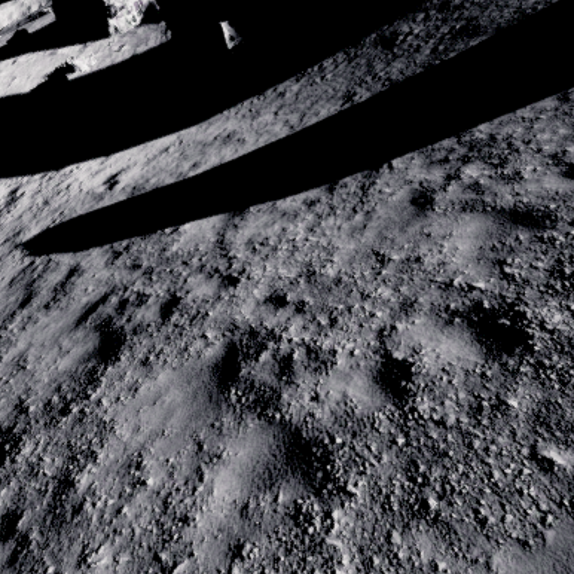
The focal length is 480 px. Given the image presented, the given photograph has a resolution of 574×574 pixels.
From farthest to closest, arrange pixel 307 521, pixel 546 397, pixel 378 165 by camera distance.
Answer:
pixel 378 165 → pixel 546 397 → pixel 307 521

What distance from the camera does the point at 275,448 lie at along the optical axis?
13.7ft

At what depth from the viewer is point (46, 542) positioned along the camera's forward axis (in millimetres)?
3945

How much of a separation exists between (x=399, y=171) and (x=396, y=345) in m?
4.92

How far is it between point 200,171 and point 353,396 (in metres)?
10.9

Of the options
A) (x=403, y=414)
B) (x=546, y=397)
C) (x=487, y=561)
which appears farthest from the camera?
(x=403, y=414)

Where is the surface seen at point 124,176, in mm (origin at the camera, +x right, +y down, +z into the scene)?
(-5537, -3656, 16073)

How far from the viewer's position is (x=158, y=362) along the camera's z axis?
240 inches

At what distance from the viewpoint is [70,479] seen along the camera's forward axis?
4.60 m

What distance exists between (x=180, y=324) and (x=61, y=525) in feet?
10.8

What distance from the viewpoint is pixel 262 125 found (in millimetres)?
15701

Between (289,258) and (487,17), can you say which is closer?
(289,258)

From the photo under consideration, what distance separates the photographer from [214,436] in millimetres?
4543

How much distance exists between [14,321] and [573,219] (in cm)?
921

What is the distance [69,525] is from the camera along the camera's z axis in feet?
13.3

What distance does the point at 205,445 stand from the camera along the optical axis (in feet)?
14.7

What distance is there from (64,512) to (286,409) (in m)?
2.42

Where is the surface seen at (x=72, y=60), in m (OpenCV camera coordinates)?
(-13.13, -13.54, 29.43)

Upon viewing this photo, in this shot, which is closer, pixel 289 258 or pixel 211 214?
pixel 289 258

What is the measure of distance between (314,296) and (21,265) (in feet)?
29.5

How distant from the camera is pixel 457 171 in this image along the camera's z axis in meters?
8.16

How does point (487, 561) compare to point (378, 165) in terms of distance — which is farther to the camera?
point (378, 165)

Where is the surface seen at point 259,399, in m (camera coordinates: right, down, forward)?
(-0.30, 1.18, 4.84)
